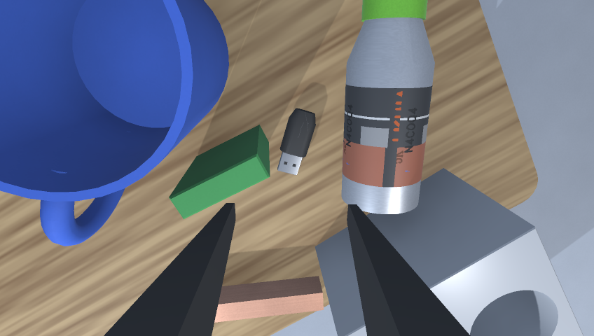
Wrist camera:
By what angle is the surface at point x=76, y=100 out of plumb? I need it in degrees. 0
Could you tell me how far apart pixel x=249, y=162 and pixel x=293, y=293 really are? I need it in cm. 11.6
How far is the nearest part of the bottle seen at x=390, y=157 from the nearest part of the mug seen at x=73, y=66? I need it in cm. 6.1
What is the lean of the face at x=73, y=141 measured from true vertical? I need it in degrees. 0
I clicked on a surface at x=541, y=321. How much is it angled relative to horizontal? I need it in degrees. 90
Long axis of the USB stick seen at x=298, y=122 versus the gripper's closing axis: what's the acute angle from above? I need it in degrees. 74
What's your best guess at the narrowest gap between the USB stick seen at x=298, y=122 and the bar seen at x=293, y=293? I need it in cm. 7.8
